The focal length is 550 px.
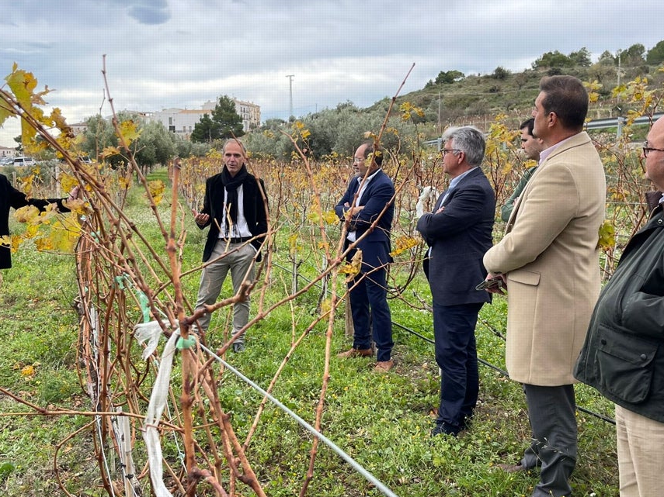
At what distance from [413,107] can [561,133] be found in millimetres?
2325

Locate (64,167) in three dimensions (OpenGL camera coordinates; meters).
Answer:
(-1.60, 0.48, -3.23)

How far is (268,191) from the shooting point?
1053 centimetres

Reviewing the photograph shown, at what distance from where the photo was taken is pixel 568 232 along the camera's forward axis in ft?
8.76

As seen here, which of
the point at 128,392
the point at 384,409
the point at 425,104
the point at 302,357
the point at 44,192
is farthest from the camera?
the point at 425,104

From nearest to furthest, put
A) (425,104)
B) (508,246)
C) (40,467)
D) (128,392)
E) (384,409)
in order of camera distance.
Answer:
(128,392), (508,246), (40,467), (384,409), (425,104)

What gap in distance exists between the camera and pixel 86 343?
304 centimetres

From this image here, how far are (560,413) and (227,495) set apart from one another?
225cm

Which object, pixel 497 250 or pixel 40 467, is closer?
pixel 497 250

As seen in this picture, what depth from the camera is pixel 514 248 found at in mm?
2683

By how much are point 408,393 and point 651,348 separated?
2.52 metres

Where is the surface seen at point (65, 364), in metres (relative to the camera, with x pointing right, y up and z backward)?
(-2.49, -1.08, -5.02)

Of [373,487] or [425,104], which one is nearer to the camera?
[373,487]

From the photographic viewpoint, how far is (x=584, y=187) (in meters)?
2.60

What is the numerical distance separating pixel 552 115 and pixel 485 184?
0.82 m

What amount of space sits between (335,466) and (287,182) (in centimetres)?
929

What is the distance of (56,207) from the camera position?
1.99 metres

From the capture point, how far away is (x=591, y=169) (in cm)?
263

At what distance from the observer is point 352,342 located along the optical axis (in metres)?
5.42

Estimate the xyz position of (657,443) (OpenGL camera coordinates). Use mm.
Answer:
(1120, -676, -1929)

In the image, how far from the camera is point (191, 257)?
9.10 metres

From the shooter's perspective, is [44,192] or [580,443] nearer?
[580,443]

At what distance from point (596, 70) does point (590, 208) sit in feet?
132
